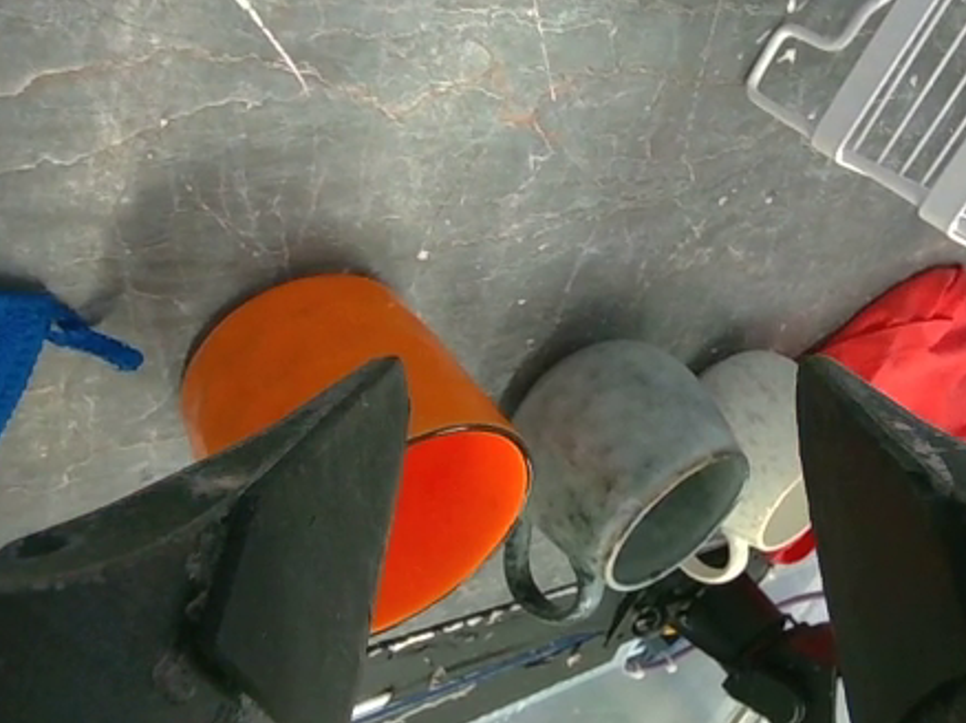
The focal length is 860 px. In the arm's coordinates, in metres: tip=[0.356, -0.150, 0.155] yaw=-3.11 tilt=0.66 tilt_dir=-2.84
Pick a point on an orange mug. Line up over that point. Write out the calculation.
Orange mug: pixel (455, 508)
Going straight down, the gripper lands at: (287, 56)
Error right in the image ≈ -0.001 m
Error up in the image ≈ -0.141 m
Image right, in the arm's axes = (cos(yaw), sin(yaw)) = (cos(-3.11), sin(-3.11)) = (-1.000, -0.032)
Image up, in the arm's axes = (-sin(yaw), cos(yaw)) = (0.032, -1.000)
Move = error right × image right + error up × image up = -0.001 × (-1.000, -0.032) + (-0.141) × (0.032, -1.000) = (-0.004, 0.141) m
New position = tip + move = (0.356, -0.150) + (-0.004, 0.141) = (0.352, -0.009) m
Length of the move = √((-0.004)² + 0.141²) = 0.141 m
Lined up before the move (within 0.02 m)? 0.141 ≥ 0.02, so no
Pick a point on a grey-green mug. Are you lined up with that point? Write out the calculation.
Grey-green mug: pixel (620, 470)
Going straight down, the gripper lands at: (287, 56)
Error right in the image ≈ 0.066 m
Error up in the image ≈ -0.172 m
Image right, in the arm's axes = (cos(yaw), sin(yaw)) = (cos(-3.11), sin(-3.11)) = (-1.000, -0.032)
Image up, in the arm's axes = (-sin(yaw), cos(yaw)) = (0.032, -1.000)
Move = error right × image right + error up × image up = 0.066 × (-1.000, -0.032) + (-0.172) × (0.032, -1.000) = (-0.072, 0.170) m
New position = tip + move = (0.356, -0.150) + (-0.072, 0.170) = (0.284, 0.020) m
Length of the move = √((-0.072)² + 0.170²) = 0.185 m
Lined up (within 0.02 m)? 0.185 ≥ 0.02, so no
